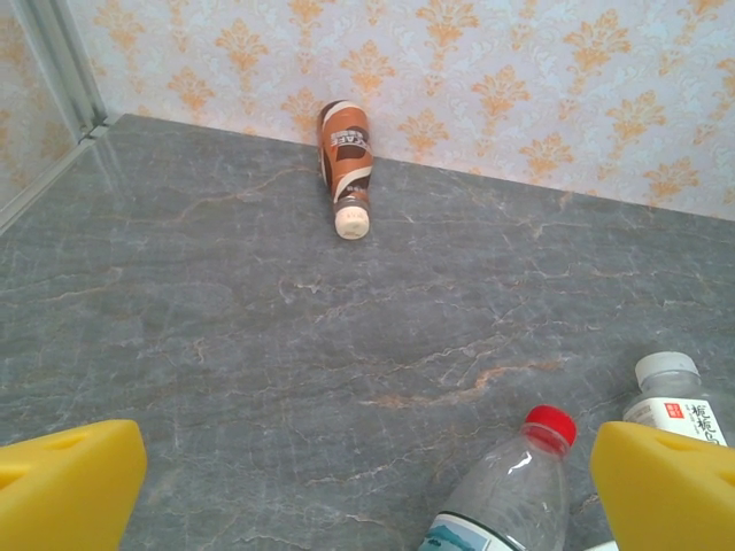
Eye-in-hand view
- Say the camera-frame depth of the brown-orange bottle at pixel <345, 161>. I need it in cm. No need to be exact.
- 45 centimeters
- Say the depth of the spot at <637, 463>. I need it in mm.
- 80 millimeters
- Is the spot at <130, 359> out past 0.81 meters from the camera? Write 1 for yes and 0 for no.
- 0
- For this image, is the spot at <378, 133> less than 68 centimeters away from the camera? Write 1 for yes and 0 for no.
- 1
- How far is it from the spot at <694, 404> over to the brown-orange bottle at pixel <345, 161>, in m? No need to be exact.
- 0.35 meters
